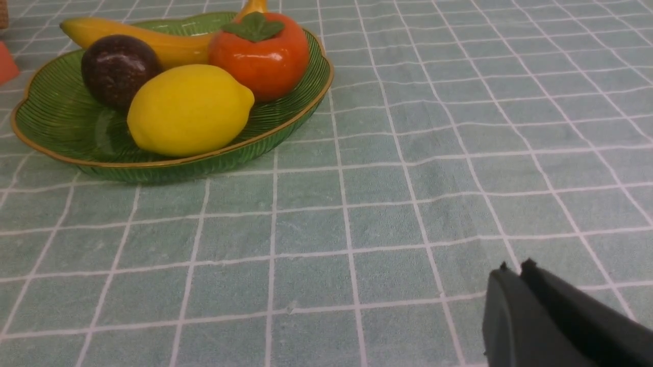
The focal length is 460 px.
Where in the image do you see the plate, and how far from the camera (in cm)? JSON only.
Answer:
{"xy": [66, 138], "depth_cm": 36.4}

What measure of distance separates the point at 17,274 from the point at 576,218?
1.140 feet

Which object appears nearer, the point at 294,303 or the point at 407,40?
the point at 294,303

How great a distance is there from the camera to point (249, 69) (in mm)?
365

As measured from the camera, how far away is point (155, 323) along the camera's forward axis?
9.88 inches

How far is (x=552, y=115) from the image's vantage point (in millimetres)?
383

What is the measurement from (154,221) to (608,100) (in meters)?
0.38

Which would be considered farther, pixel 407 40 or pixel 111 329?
pixel 407 40

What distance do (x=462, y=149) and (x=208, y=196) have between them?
0.629 feet

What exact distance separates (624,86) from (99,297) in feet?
1.46

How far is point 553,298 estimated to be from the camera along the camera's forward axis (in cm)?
9.3

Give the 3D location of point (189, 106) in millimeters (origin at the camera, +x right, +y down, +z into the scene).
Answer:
(-97, -57, 307)

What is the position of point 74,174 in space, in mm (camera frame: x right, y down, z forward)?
(-195, -13, 346)

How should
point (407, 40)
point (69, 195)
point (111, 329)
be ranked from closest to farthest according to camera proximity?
point (111, 329)
point (69, 195)
point (407, 40)

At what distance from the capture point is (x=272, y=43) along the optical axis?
14.64 inches

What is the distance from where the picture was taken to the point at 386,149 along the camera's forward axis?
35.8 centimetres

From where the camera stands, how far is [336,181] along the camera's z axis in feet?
1.09

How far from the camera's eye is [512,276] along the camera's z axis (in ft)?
0.34
